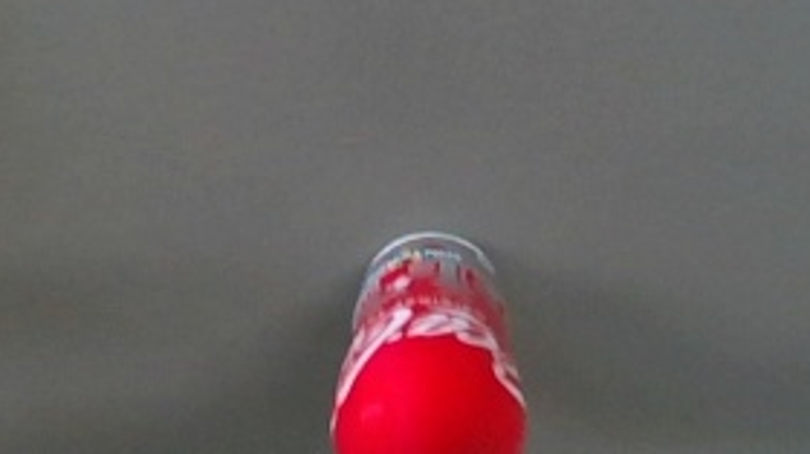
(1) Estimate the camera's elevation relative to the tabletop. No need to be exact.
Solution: about 0.37 m
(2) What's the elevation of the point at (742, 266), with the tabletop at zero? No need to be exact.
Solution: about 0.00 m
